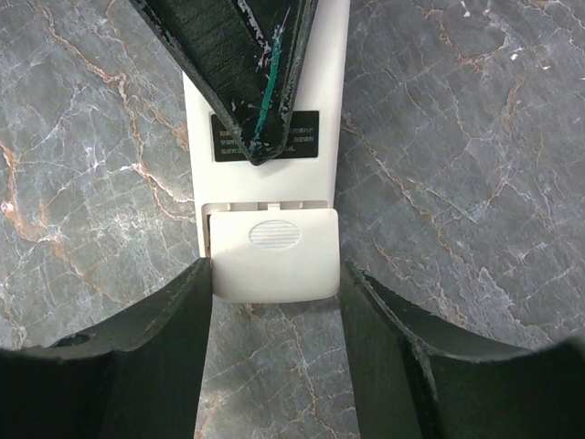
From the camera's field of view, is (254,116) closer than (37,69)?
Yes

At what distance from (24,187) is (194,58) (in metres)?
0.129

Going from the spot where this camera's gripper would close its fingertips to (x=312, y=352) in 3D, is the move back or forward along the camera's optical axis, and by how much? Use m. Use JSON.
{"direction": "forward", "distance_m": 0.023}

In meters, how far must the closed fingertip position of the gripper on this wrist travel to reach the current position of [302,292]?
0.014

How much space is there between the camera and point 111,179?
0.612ft

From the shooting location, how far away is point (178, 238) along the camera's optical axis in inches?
7.15

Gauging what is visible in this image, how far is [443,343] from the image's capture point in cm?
7.3

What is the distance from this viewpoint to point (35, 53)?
0.198 m

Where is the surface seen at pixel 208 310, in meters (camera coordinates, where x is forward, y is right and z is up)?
(0.132, -0.028, -0.031)

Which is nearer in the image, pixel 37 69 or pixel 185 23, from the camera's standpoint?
pixel 185 23

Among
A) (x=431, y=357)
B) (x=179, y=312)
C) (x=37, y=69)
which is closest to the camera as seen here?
(x=431, y=357)

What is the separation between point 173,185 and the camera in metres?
0.186

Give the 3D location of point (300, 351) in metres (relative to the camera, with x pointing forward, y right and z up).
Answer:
(0.173, 0.003, -0.058)

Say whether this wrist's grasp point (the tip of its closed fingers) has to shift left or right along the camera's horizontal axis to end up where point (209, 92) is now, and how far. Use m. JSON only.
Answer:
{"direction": "left", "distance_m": 0.019}

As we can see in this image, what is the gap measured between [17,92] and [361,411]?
0.704 ft

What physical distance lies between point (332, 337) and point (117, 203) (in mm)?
117

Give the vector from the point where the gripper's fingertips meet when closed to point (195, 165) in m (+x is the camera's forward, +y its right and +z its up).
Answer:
(-0.009, -0.029, 0.037)

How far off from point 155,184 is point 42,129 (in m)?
0.066

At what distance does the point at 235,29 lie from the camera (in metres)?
0.111

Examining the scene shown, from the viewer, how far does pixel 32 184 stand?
18.7cm

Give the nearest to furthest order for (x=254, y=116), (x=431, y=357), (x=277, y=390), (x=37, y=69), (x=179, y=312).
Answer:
(x=431, y=357) → (x=179, y=312) → (x=254, y=116) → (x=277, y=390) → (x=37, y=69)

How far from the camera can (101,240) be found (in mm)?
182

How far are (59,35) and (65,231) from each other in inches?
4.07

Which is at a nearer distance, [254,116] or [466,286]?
[254,116]

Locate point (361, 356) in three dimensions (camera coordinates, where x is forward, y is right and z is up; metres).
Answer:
(0.107, 0.019, -0.037)

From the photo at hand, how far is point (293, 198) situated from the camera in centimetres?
14.8

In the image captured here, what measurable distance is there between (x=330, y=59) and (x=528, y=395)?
0.365ft
